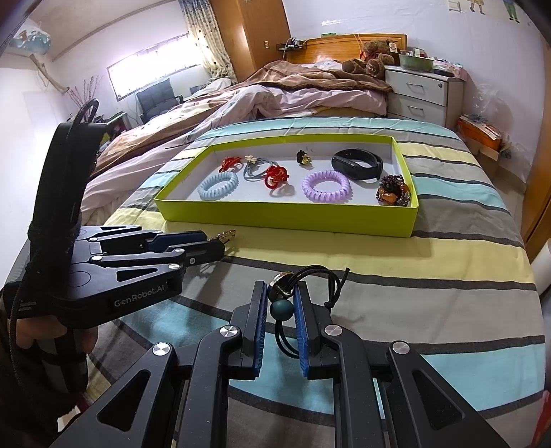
Input: Say the depth of the point at [269, 324]. Answer in a sentence.
Output: The z-distance from the camera to the point at [269, 324] is 14.0 centimetres.
Input: Work out which of the point at [449, 119] and the point at [321, 172] is closer to the camera. Answer in a sentence.
Output: In this photo, of the point at [449, 119] and the point at [321, 172], the one closer to the camera is the point at [321, 172].
Input: When you look at this photo, can you tell me which of the two, the point at [296, 305] or the point at [386, 277], is positioned farther away from the camera that took it? Answer in a sentence.
Output: Of the point at [296, 305] and the point at [386, 277], the more distant from the viewpoint is the point at [386, 277].
